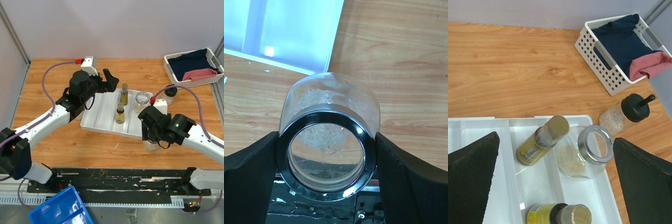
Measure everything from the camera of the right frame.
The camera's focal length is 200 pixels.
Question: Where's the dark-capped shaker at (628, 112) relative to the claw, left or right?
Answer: Right.

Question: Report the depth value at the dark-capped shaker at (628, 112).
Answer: 429 mm.

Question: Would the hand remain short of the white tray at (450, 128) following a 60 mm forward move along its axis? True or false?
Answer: True.

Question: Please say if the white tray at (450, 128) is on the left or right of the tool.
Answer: Left.

